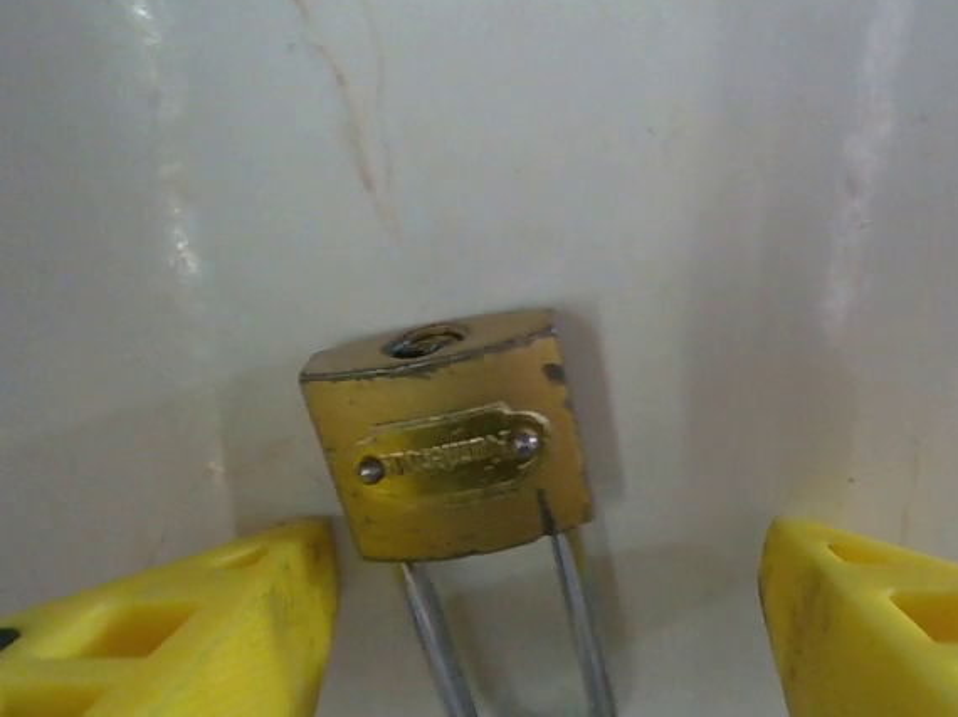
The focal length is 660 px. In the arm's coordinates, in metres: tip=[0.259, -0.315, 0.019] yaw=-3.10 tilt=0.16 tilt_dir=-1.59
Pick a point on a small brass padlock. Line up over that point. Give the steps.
Small brass padlock: pixel (451, 437)
Spot straight below the gripper: (549, 558)
Error right in the picture: about -0.011 m
Error up in the picture: about 0.025 m
Picture right, in the arm's axes = (cos(yaw), sin(yaw)) = (cos(-3.10), sin(-3.10)) = (-0.999, -0.042)
Picture up, in the arm's axes = (-sin(yaw), cos(yaw)) = (0.042, -0.999)
Move = error right * picture right + error up * picture up = -0.011 * (-0.999, -0.042) + 0.025 * (0.042, -0.999) = (0.012, -0.025) m
Target = tip + move = (0.259, -0.315) + (0.012, -0.025) = (0.271, -0.340) m
Distance to move = sqrt(0.012^2 + (-0.025)^2) = 0.028 m
Lined up already (within 0.02 m)? 0.028 >= 0.02, so no
